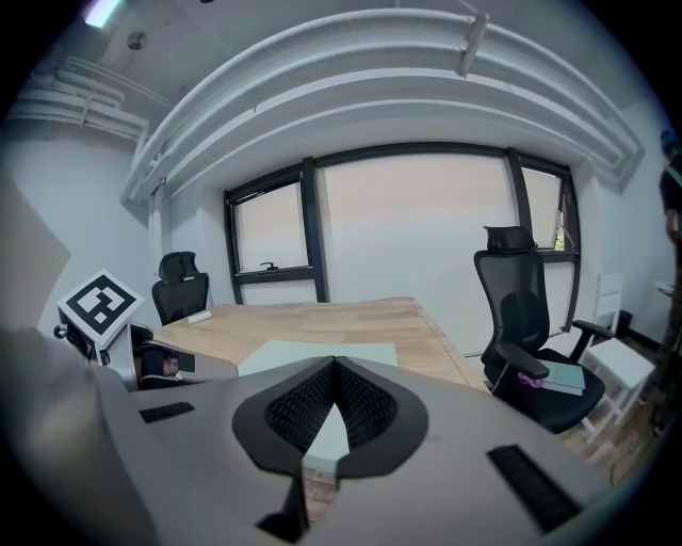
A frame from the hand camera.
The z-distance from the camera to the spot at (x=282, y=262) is 1256 mm.
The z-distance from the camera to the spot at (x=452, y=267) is 993 mm.
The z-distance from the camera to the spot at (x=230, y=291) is 1290 mm.
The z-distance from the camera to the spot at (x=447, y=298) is 1029 mm.
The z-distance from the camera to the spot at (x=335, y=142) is 894 mm.
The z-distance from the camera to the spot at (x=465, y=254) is 958 mm.
